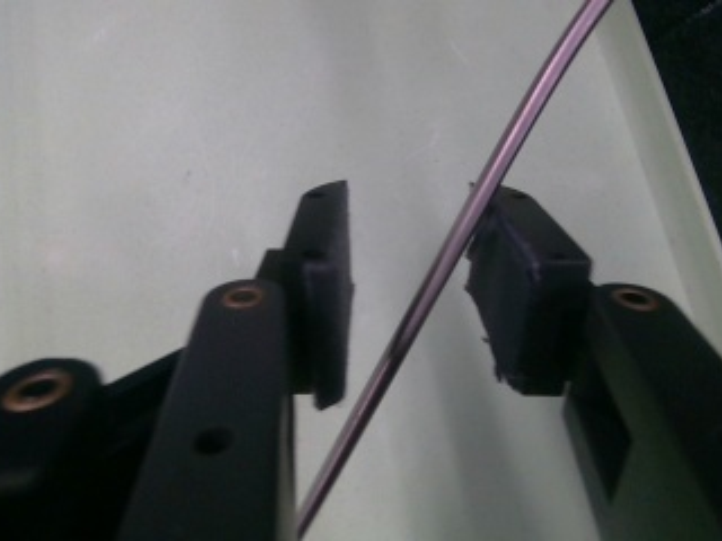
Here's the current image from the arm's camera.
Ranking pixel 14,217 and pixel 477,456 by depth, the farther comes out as pixel 14,217.
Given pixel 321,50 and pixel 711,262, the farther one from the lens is pixel 321,50.
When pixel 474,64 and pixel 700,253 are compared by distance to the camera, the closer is pixel 700,253.
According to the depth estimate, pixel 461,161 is 7 in from the camera.
